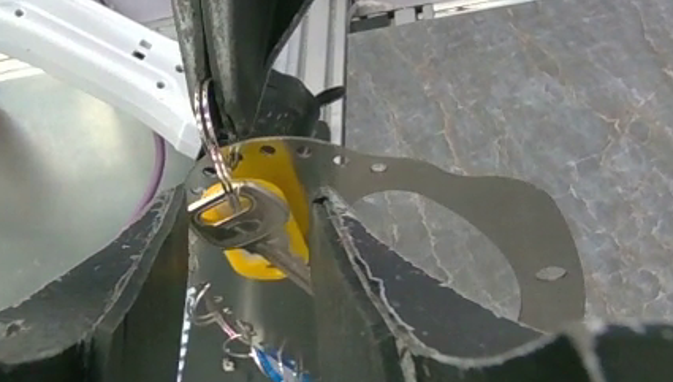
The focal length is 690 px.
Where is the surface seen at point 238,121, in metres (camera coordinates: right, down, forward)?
(-0.024, -0.017, 0.166)

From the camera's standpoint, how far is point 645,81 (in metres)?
0.579

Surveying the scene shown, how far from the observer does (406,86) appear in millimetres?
641

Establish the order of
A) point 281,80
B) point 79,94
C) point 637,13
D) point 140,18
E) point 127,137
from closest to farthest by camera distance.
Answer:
point 281,80, point 637,13, point 127,137, point 79,94, point 140,18

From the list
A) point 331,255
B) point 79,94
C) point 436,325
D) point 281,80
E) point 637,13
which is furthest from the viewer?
point 79,94

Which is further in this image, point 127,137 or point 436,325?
point 127,137

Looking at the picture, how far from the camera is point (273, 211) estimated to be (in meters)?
0.173

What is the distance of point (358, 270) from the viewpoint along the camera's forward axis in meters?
0.100

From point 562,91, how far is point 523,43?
6.8 cm

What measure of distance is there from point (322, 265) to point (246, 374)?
0.396 metres

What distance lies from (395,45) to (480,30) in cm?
8.2

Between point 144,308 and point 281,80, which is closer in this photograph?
point 144,308

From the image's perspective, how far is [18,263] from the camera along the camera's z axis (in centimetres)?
61.6

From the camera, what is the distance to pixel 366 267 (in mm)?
101

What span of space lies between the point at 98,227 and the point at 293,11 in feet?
1.576

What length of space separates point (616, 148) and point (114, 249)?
508 mm

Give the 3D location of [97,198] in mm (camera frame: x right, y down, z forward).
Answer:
(-231, 8, 643)

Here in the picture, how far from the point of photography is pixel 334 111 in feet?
2.085

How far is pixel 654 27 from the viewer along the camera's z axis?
60.9 centimetres

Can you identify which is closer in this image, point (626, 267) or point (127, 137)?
point (626, 267)

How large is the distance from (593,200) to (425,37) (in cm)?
23.8

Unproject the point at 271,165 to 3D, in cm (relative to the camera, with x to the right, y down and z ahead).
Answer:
(-1.7, -0.7, 17.2)

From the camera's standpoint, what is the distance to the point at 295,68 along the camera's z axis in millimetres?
691
